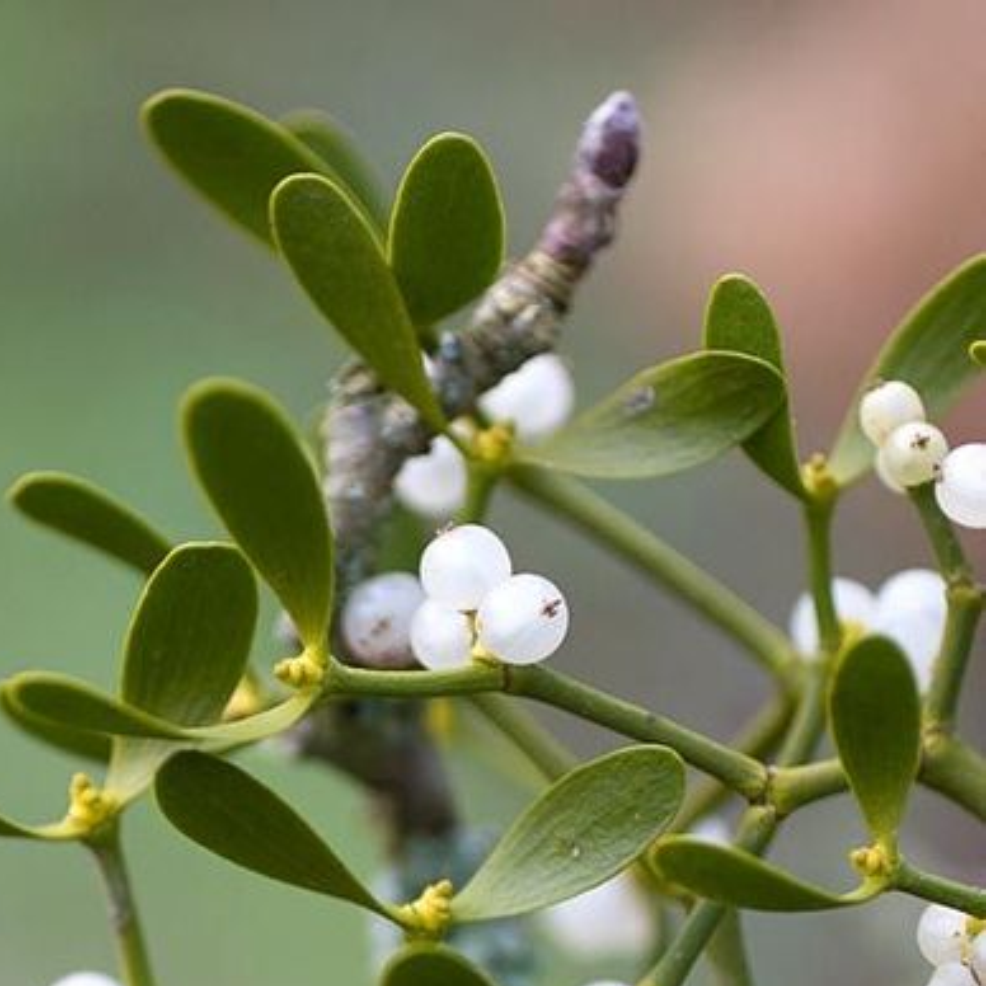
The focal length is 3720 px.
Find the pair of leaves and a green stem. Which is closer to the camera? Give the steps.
Pair of leaves: at (504, 880), depth ≈ 48.9 cm
Green stem: at (659, 562), depth ≈ 59.7 cm
Depths: 48.9 < 59.7
Closer to the camera: pair of leaves
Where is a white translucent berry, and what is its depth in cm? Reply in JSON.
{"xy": [913, 616], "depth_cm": 55.2}
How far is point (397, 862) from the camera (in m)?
0.729
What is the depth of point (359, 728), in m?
0.677
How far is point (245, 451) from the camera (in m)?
0.462
